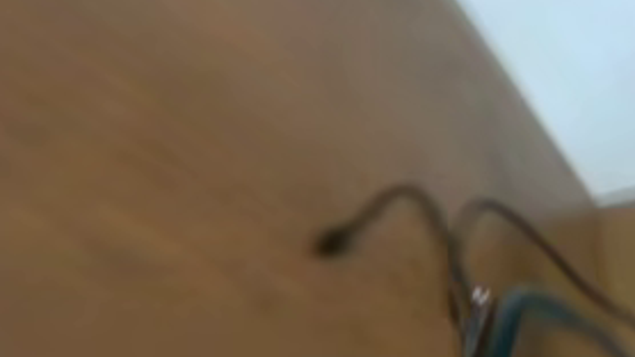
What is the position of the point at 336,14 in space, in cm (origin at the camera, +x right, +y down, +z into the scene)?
(1.5, -10.7, 48.9)

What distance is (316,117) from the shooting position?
1.407 ft

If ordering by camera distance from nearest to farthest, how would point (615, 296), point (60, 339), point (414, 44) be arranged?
1. point (60, 339)
2. point (414, 44)
3. point (615, 296)

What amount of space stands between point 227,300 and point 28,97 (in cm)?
11.2

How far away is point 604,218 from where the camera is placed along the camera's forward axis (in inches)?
45.65

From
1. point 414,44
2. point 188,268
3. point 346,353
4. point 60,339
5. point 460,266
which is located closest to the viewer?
point 60,339

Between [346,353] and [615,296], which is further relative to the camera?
[615,296]

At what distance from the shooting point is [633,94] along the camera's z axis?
2.975ft

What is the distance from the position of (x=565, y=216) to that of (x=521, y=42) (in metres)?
0.276

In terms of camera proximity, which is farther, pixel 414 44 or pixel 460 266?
pixel 414 44

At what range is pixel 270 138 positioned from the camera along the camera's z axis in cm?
38.0

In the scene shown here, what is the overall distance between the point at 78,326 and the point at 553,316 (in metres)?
0.606

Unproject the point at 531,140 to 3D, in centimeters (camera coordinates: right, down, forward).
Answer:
(26.8, -4.7, 89.8)

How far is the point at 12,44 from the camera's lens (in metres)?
0.262

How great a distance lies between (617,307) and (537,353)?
497mm

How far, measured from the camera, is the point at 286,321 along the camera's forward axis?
350 millimetres

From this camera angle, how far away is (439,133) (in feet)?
1.978

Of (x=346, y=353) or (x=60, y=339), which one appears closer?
(x=60, y=339)

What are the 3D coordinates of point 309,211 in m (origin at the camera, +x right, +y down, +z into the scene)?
(-0.002, 0.017, 0.393)

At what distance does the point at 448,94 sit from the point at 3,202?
470 millimetres

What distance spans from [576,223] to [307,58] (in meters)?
0.690

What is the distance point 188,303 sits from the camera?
0.299 meters

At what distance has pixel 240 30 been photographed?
1.259 feet
